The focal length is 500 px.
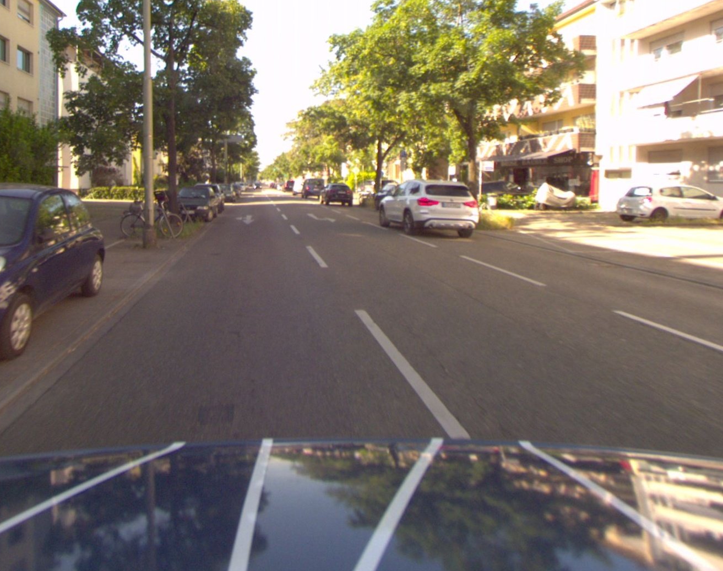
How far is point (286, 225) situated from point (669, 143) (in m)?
17.5

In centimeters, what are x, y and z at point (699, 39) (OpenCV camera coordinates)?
(1463, -1102, 2376)

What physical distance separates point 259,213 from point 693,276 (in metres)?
17.8

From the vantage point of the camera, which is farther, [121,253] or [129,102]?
[129,102]

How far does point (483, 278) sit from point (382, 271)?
174 cm

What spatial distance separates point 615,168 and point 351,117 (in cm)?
1465

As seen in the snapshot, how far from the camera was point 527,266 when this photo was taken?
11478 millimetres

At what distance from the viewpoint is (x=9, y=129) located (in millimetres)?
9920

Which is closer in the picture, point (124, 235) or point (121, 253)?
point (121, 253)

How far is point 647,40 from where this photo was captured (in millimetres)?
26210

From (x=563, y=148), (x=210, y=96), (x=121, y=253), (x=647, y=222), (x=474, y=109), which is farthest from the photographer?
(x=563, y=148)

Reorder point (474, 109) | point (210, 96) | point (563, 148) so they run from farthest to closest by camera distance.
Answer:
point (563, 148), point (474, 109), point (210, 96)

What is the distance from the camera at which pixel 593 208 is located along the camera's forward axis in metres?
30.9

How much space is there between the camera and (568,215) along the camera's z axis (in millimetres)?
28523

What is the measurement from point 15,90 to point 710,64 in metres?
31.5

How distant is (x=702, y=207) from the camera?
20.8 m

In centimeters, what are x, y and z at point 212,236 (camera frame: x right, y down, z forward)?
(-470, -145, 1496)

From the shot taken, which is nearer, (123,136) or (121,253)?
(121,253)

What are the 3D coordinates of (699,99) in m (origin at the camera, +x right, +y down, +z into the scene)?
(14.56, -8.38, 24.23)

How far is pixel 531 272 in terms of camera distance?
1072 cm

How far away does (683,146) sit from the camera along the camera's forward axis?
1000 inches

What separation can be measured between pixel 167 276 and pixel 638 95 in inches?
1052

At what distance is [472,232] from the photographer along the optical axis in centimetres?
1413
